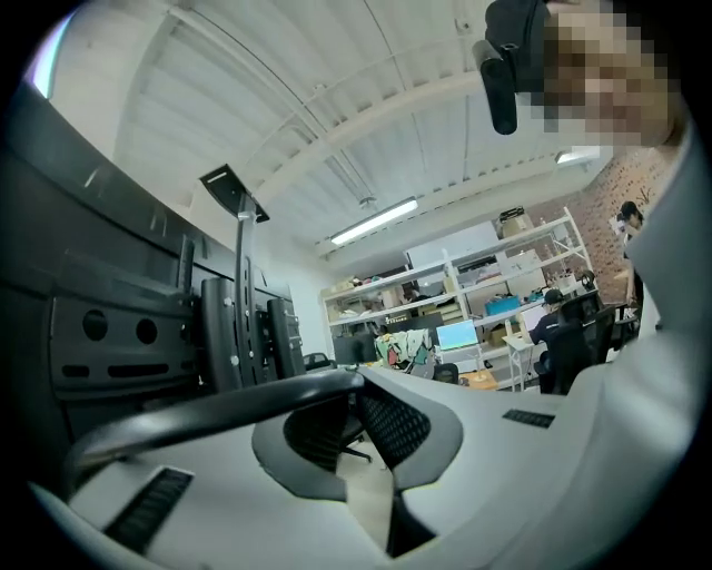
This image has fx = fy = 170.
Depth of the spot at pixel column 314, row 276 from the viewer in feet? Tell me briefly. Roughly 9.6 feet from the viewpoint.
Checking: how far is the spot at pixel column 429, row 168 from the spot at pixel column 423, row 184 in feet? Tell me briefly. 1.0 feet
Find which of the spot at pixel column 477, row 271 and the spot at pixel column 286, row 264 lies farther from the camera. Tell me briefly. The spot at pixel column 477, row 271 lies farther out.
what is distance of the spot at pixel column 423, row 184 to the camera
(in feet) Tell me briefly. About 6.9 feet.
